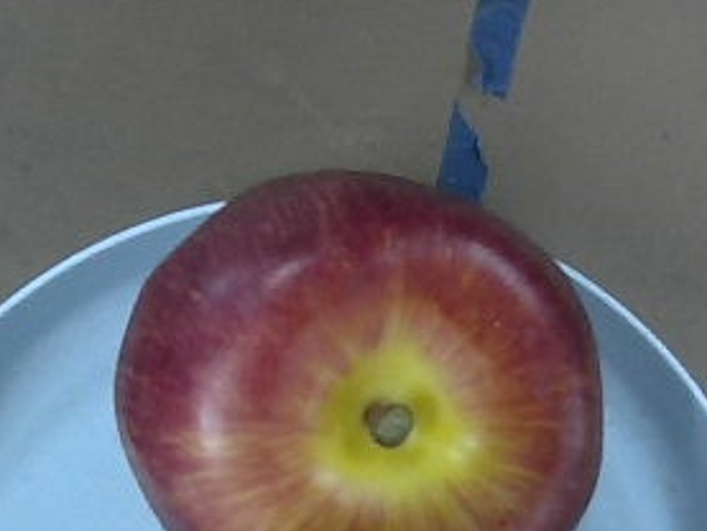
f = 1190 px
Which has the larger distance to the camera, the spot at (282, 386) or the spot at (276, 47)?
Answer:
That would be the spot at (276, 47).
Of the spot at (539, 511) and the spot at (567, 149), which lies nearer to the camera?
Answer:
The closer one is the spot at (539, 511).
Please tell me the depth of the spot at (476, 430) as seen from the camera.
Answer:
Close to 17.2 cm.
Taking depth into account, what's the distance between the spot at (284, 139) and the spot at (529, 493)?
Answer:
It's about 9.9 cm.
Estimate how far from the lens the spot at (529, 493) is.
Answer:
Maybe 17.4 cm.
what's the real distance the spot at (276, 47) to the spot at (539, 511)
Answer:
About 11.4 cm apart.
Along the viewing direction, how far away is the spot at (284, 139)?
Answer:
About 24.2 cm.
